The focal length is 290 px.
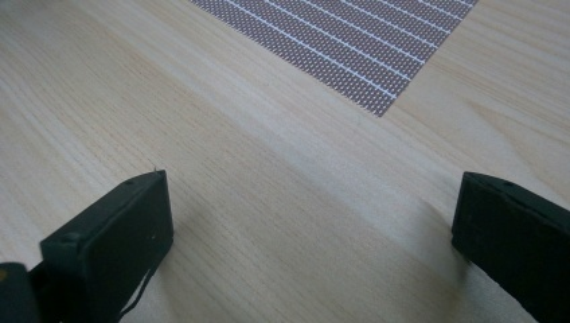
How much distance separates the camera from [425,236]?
0.413 feet

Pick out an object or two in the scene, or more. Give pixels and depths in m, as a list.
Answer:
- placemat (348, 41): 0.178 m

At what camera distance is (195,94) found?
6.33 inches

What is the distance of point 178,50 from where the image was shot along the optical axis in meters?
0.176

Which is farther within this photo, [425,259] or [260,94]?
[260,94]

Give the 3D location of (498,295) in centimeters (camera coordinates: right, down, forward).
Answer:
(8.5, 5.3, 11.5)

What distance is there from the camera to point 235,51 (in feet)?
0.573

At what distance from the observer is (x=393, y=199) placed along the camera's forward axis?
133 millimetres

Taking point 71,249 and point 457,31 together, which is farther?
point 457,31

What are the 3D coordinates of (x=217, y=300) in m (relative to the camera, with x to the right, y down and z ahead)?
(-0.027, 0.055, 0.116)

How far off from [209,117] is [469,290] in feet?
0.465

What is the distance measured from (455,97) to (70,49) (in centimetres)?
22.9

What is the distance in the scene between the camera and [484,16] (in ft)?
0.614

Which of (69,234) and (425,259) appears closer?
(69,234)

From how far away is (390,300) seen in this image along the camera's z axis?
11.5 cm

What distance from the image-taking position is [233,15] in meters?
0.189

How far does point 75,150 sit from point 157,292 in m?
0.086

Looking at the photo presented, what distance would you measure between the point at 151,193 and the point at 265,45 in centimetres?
12.7
